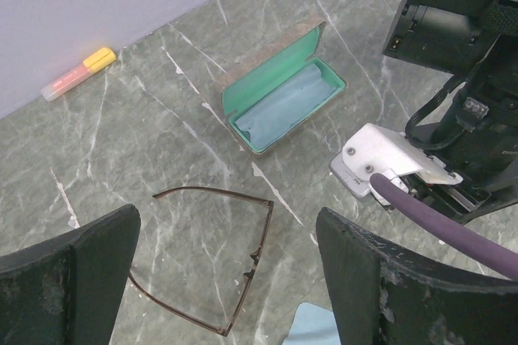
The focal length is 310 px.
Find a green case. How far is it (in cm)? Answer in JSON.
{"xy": [261, 73], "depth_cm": 38.5}
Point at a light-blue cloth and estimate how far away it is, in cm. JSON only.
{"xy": [314, 326], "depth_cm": 33.1}
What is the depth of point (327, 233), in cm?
12.8
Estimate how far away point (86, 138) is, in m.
0.428
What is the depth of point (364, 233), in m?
0.106
